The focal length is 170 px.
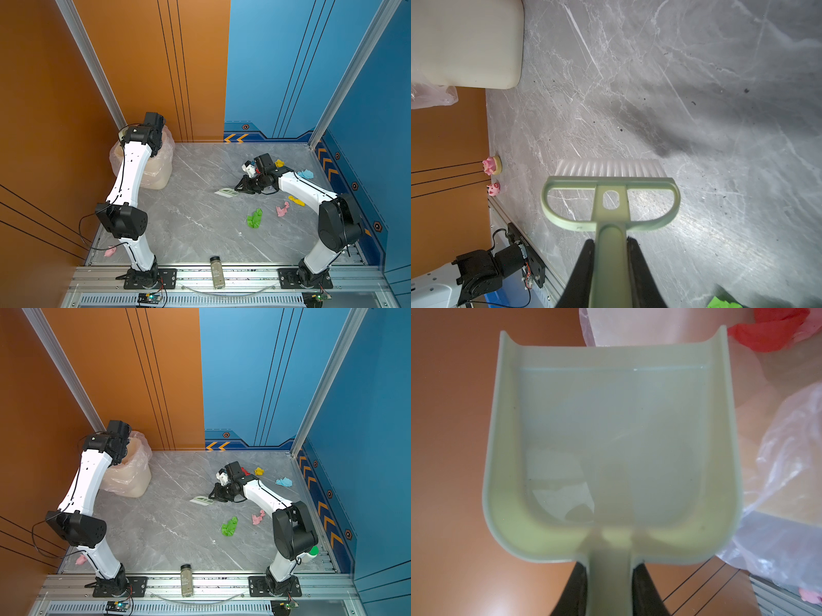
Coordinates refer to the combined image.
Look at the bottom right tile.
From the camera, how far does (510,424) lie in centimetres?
9.7

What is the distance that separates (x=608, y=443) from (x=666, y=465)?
0.038 metres

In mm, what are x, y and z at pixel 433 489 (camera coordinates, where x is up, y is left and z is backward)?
(-35, 250, -227)

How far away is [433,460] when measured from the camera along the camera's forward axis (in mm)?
226

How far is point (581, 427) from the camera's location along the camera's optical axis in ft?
0.353

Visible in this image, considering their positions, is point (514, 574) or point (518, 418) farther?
point (514, 574)

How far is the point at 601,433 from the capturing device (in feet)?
0.354

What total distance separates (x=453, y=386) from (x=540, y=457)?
0.248m

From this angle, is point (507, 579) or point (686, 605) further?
point (686, 605)

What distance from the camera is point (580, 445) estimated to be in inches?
4.22

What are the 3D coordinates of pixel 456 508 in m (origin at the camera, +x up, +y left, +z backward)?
(-0.062, 0.227, -0.237)

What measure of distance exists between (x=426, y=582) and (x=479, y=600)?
70 millimetres

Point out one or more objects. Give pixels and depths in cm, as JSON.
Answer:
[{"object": "pale green dustpan", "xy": [609, 428], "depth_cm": 10.8}]

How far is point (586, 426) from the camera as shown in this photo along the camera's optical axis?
0.108 m

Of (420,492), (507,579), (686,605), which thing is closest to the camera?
(420,492)

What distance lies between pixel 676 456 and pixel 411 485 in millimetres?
328

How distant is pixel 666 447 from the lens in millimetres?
107

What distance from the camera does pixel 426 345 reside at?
224mm
